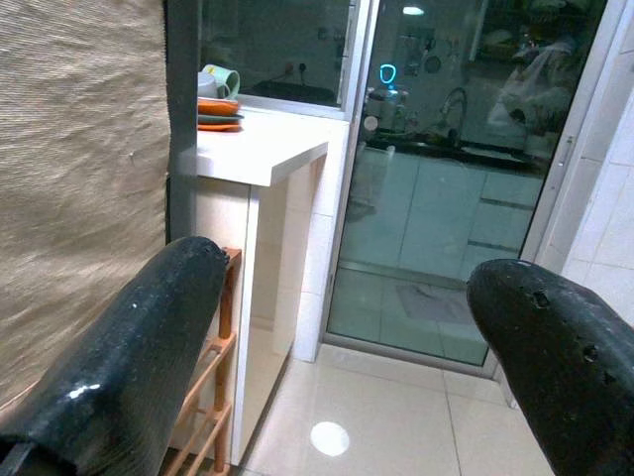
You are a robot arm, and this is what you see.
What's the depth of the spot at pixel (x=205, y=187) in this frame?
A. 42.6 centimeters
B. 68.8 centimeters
B
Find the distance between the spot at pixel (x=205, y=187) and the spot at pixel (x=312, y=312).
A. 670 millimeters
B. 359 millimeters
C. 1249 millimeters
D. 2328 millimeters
A
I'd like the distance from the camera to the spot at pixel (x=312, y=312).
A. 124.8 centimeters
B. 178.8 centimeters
A
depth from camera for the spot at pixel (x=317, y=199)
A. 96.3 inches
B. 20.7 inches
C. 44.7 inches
C
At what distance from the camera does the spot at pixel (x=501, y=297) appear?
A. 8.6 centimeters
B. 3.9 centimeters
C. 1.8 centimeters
A
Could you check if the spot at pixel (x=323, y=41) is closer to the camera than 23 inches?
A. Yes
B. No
B
